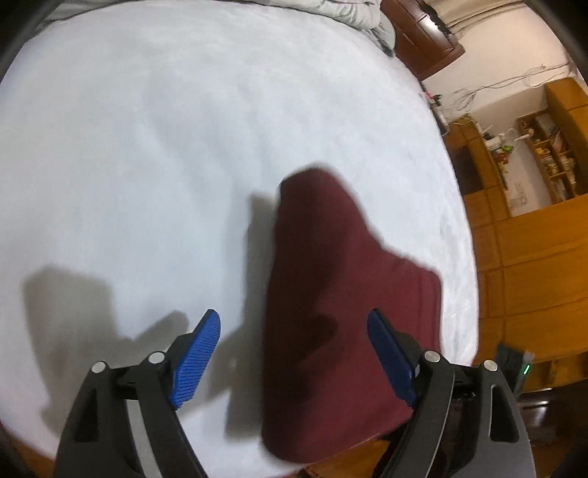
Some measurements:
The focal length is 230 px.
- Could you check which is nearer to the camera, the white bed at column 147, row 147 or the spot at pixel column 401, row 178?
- The white bed at column 147, row 147
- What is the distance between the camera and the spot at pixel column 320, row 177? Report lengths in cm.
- 16.0 centimetres
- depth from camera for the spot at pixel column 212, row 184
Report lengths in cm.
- 17.8 centimetres
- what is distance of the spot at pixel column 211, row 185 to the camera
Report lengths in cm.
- 17.7 centimetres
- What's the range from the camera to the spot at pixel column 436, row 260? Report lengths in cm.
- 43.6 centimetres
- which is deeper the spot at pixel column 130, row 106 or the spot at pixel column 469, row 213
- The spot at pixel column 469, row 213
